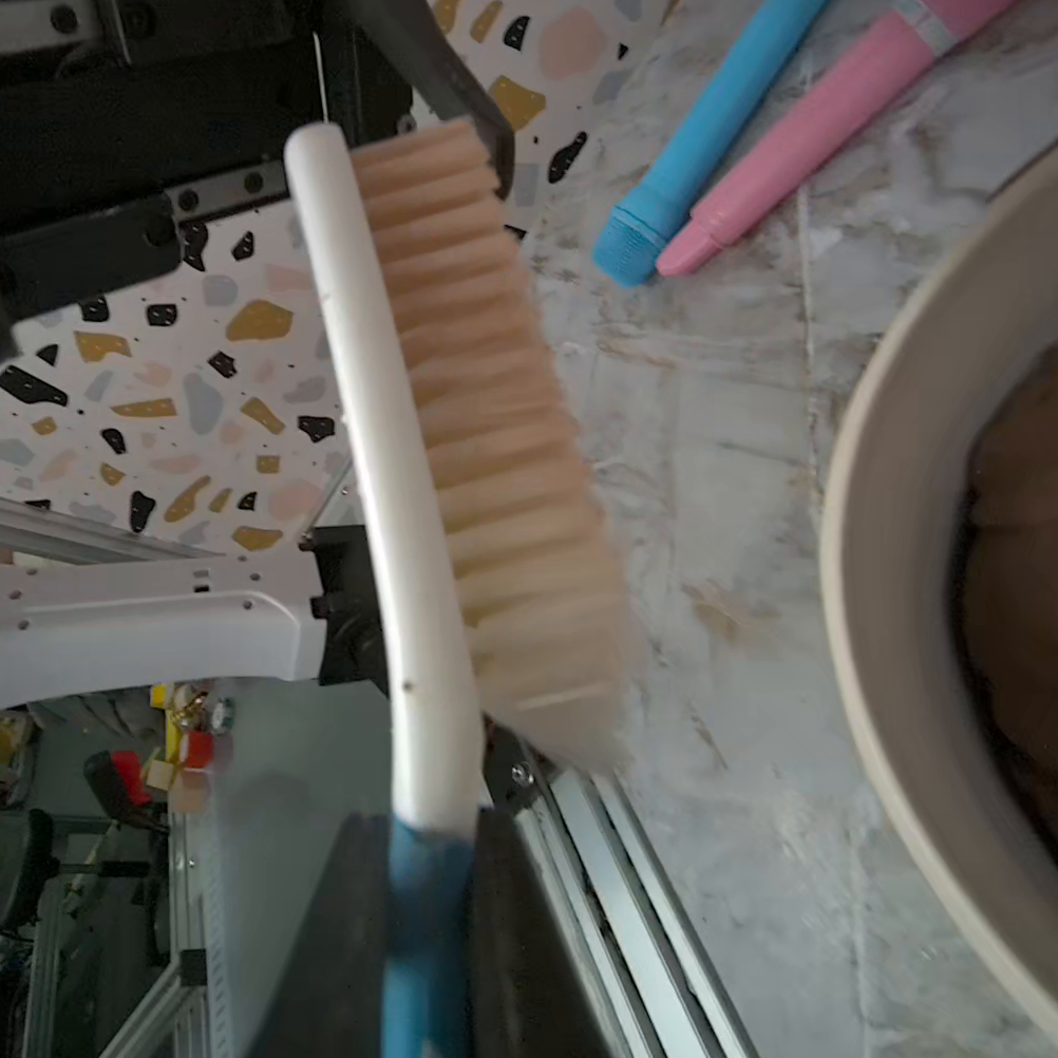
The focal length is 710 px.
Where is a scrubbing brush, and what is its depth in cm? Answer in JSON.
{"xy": [455, 402], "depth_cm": 10.0}
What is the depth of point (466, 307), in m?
0.104
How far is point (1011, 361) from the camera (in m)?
0.198
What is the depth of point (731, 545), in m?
0.387
